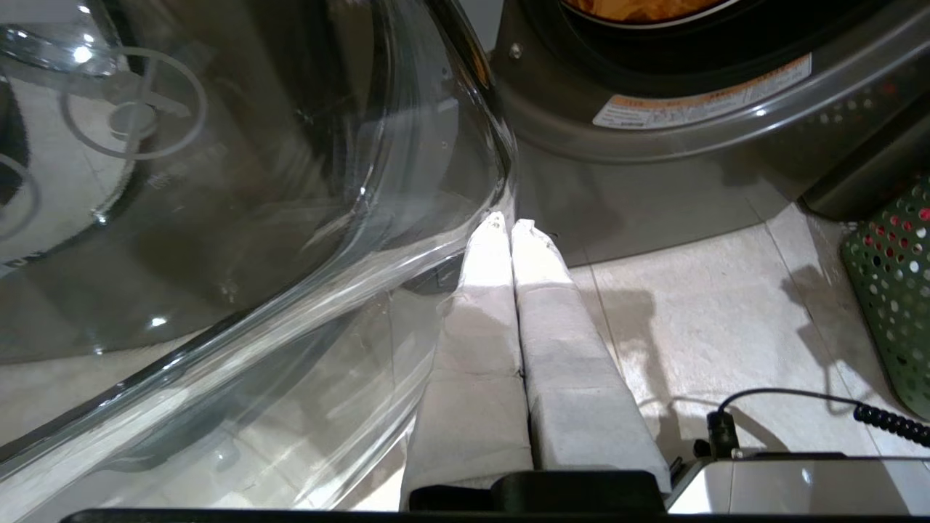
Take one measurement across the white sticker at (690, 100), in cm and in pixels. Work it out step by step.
Physical span: about 25.4 cm
Opposite edges: (592, 122), (807, 76)
Span in the image = sqrt((807 - 592)^2 + (122 - 76)^2) = 220 px
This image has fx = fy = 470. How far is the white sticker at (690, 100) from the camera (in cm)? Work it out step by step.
Distance = focal length * physical span / span in the image = 470 * 25.4 / 220 = 54.3 cm
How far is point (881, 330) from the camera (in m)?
0.756
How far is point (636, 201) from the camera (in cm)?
64.4
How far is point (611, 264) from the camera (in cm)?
82.9
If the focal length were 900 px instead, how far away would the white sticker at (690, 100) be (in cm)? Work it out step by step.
Distance = focal length * physical span / span in the image = 900 * 25.4 / 220 = 103.9 cm
